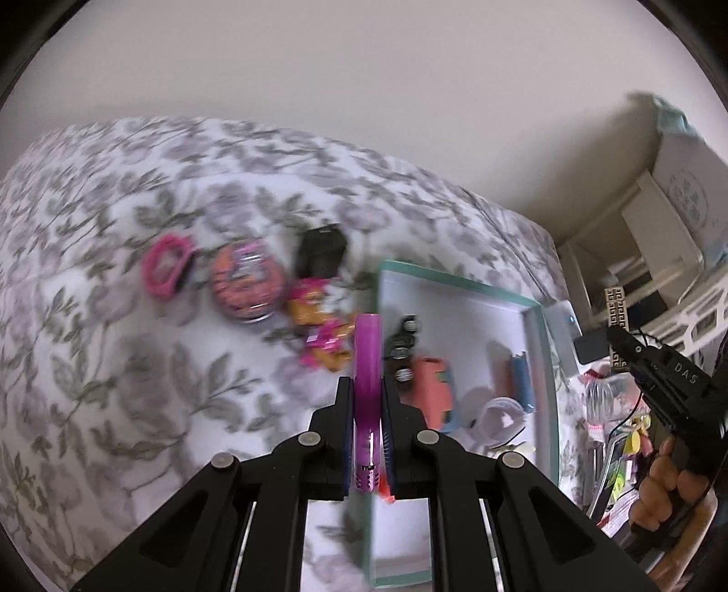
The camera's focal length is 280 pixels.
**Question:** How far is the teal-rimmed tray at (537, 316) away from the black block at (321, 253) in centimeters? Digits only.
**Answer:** 28.4

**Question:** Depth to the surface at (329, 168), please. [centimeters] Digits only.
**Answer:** 33.3

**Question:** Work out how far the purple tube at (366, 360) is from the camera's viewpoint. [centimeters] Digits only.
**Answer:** 12.0

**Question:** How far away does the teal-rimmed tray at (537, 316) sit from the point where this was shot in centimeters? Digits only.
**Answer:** 31.6

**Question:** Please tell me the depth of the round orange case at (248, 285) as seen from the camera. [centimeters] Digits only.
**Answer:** 21.4

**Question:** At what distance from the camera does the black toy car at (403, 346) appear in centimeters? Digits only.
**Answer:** 22.6

